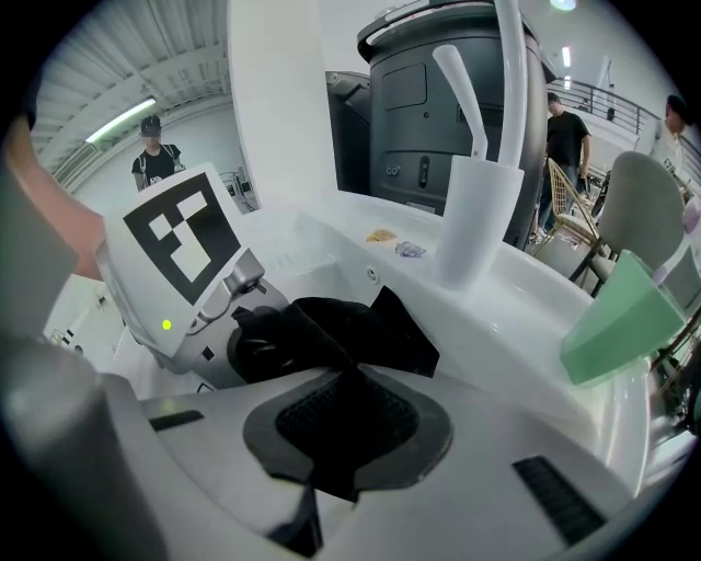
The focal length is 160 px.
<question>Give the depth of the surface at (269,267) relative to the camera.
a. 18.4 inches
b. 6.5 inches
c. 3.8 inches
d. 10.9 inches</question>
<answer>d. 10.9 inches</answer>
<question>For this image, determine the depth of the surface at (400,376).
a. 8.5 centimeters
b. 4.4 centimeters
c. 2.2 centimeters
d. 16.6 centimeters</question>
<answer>a. 8.5 centimeters</answer>
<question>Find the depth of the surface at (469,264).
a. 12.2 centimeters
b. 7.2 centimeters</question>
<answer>a. 12.2 centimeters</answer>
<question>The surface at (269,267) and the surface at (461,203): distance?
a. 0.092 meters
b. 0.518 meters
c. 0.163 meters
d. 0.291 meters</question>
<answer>d. 0.291 meters</answer>
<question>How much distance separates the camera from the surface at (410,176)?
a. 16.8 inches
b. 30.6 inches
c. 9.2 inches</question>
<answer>a. 16.8 inches</answer>
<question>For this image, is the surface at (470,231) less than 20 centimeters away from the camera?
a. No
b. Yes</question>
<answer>b. Yes</answer>
